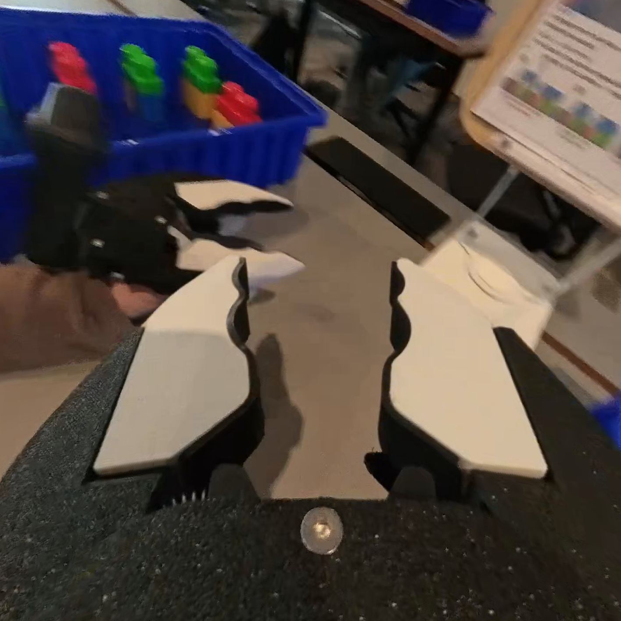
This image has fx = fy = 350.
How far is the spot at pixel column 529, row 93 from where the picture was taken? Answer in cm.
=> 35.5cm
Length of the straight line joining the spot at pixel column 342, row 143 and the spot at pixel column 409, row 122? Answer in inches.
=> 93.4in
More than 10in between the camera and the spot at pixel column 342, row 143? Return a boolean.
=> true
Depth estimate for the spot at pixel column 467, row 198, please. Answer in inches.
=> 49.2in
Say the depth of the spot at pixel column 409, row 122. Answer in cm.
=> 256.6cm
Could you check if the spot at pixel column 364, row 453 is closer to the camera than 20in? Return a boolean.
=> true
